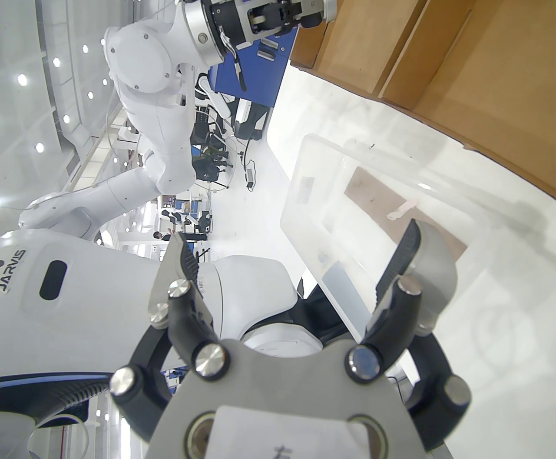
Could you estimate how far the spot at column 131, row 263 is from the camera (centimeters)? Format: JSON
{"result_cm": 38.5}
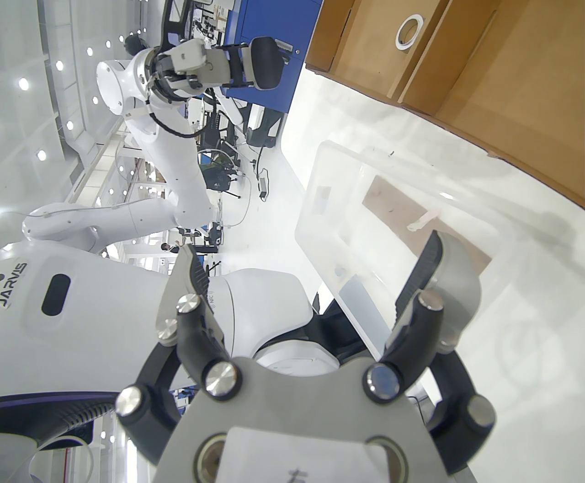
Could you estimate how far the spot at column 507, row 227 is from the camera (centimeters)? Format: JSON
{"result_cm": 22.7}
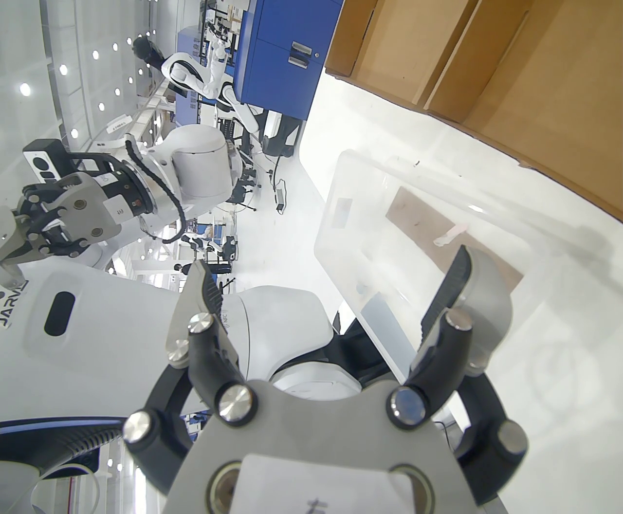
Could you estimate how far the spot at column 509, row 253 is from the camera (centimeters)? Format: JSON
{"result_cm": 25.1}
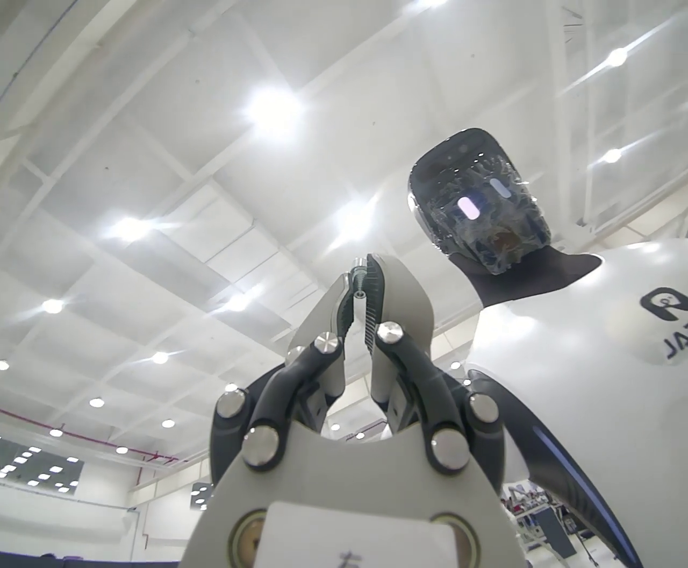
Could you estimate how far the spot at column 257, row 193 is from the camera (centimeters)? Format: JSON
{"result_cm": 391.7}
